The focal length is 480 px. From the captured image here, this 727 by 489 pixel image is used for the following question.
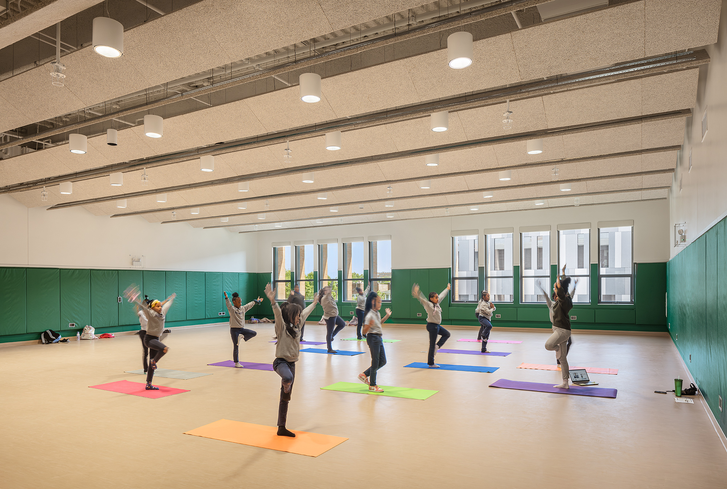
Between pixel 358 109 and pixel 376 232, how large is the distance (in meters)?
12.7

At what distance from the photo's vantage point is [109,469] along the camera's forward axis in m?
4.32

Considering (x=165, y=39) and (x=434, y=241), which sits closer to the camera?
(x=165, y=39)

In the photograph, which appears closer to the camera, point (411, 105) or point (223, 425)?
point (223, 425)

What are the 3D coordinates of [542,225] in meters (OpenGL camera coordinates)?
(6.43, 0.67, -17.20)

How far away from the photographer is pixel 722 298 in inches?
194

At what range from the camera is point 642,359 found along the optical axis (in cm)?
1027

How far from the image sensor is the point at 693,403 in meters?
6.48

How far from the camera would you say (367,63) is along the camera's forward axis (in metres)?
7.51

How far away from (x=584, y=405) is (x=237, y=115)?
7.28 meters

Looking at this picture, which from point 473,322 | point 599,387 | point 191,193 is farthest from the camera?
point 473,322

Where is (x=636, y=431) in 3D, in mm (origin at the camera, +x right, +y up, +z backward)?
(2999, -2058, -5266)

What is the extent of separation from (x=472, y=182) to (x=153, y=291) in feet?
42.3

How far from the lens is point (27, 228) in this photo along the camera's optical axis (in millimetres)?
14891

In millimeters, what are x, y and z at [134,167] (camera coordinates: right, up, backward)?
(-5366, 1816, -11234)

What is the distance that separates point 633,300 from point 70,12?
16.8m

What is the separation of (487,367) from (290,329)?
5416 mm

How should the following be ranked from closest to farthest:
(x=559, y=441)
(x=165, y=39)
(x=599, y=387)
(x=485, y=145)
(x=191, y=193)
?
(x=559, y=441) → (x=165, y=39) → (x=599, y=387) → (x=485, y=145) → (x=191, y=193)

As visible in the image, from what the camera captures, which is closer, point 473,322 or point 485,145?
point 485,145

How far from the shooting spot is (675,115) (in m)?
7.95

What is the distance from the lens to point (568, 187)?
1298 centimetres

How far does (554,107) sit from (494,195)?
6.47m

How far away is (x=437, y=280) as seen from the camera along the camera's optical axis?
62.5 feet
